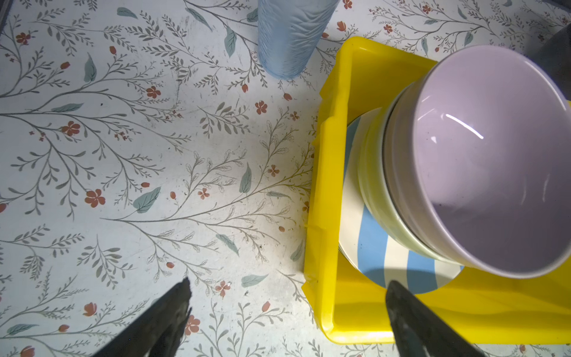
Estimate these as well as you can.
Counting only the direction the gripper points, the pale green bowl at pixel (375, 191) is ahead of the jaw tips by 7.6 cm.
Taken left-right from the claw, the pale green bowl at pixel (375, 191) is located 7.3 cm to the right.
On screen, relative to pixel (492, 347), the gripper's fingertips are higher.
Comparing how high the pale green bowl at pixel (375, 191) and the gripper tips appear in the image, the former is higher.
